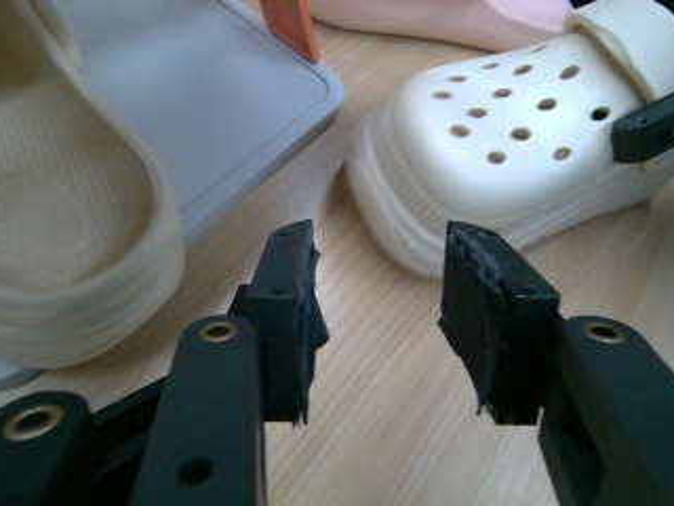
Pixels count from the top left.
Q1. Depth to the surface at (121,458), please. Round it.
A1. 0.06 metres

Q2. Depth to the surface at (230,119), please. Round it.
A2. 0.25 metres

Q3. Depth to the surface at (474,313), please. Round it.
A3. 0.09 metres

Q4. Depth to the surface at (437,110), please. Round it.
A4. 0.21 metres

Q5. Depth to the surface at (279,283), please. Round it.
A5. 0.08 metres

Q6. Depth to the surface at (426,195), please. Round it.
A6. 0.20 metres

